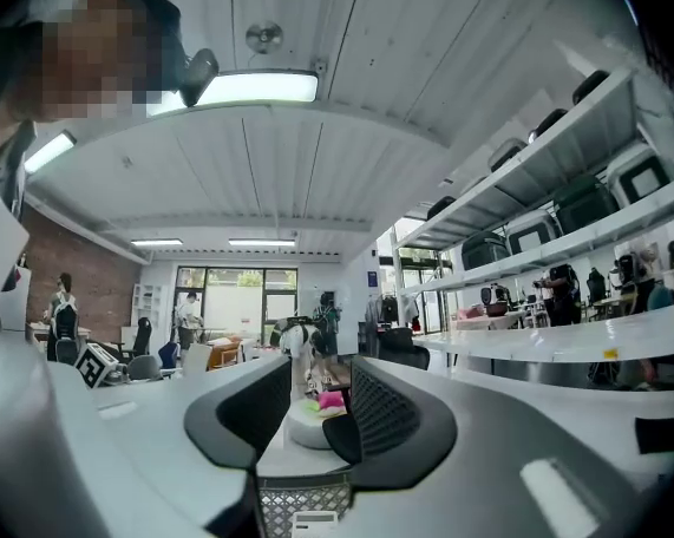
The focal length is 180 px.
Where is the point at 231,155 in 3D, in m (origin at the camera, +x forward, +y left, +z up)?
(1.540, 1.117, 1.250)

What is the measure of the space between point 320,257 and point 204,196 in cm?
327.4

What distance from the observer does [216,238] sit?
137.50 inches

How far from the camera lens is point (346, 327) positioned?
13.784ft

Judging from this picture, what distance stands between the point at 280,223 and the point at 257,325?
283.0cm

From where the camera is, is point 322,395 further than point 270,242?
No

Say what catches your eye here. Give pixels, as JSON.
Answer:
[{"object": "calculator", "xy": [313, 532]}]

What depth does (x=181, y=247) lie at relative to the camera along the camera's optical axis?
11.875 feet

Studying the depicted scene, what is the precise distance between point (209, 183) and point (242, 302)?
10.700 ft

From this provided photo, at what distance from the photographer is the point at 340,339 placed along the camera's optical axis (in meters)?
4.074

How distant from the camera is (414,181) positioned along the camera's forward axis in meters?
2.046

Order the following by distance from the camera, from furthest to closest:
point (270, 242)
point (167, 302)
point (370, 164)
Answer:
point (167, 302), point (270, 242), point (370, 164)

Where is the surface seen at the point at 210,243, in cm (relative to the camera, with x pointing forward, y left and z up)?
(366.7, 304.2, 62.8)

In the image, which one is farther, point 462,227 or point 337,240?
point 337,240

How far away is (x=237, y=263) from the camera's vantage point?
444.6 centimetres

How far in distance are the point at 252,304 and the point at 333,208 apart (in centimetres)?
330.6

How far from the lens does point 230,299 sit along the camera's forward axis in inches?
165.41

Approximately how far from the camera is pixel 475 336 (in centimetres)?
111.0
